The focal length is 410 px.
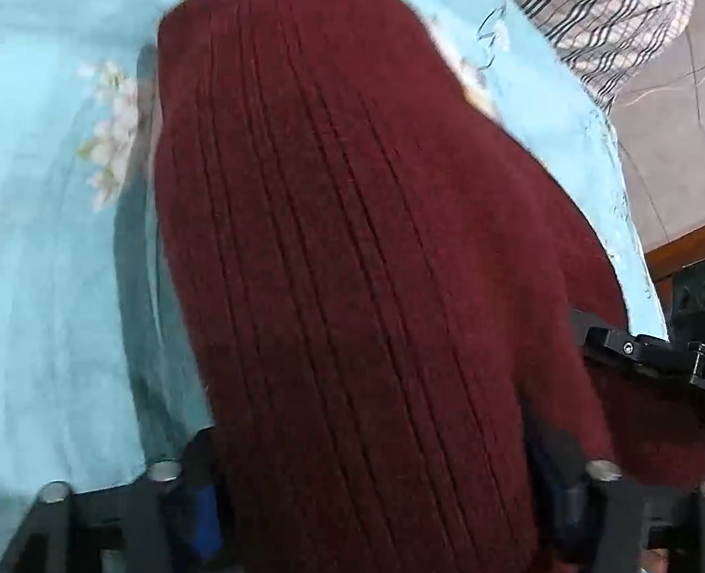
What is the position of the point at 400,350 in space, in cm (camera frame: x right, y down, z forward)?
(0.9, 1.2, 7.6)

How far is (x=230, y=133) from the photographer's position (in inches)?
3.50

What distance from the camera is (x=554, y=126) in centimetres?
36.7

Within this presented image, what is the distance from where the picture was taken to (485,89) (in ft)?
0.873

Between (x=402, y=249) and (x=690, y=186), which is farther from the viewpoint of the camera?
(x=690, y=186)

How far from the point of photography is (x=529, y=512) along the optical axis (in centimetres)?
7.2

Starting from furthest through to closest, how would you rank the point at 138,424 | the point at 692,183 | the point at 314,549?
the point at 692,183 > the point at 138,424 > the point at 314,549

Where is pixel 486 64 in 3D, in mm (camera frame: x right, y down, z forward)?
(104, -178, 283)

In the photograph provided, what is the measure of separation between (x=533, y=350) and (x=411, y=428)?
44mm

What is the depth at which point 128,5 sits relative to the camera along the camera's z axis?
0.371 ft

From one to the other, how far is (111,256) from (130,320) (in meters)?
0.020

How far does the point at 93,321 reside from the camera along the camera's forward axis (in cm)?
10.0

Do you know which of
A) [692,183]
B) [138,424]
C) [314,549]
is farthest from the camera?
[692,183]

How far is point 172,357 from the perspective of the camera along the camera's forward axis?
116 mm

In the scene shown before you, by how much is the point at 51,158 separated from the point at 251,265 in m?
0.081

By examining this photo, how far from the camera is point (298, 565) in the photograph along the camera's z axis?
0.069 m

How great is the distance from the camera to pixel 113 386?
0.099 meters

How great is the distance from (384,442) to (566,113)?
19.22 inches

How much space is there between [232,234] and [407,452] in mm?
56

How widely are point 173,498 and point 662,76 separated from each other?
147.3cm

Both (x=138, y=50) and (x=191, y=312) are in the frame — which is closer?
(x=191, y=312)

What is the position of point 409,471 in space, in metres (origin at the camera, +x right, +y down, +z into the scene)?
(0.010, 0.034, 0.070)

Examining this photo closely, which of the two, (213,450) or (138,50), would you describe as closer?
(213,450)
